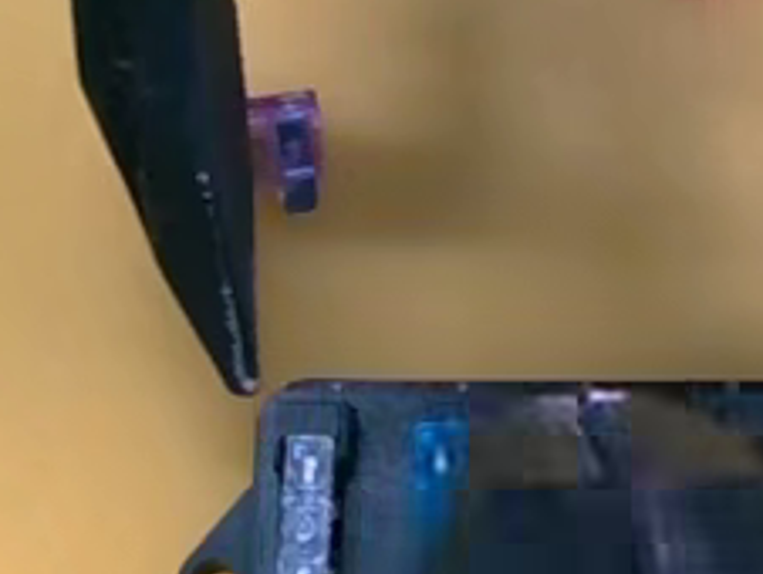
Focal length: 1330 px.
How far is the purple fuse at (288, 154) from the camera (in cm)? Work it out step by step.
Actual size: about 1.6 cm
Edges: (280, 96), (297, 213)
Apparent size = sqrt((297 - 280)^2 + (213 - 96)^2) = 118 px
Distance from the camera = focal length * actual size / apparent size = 1330 * 1.6 / 118 = 18.0 cm
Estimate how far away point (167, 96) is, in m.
0.144
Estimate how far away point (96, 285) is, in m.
0.175
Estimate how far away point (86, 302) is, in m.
0.174
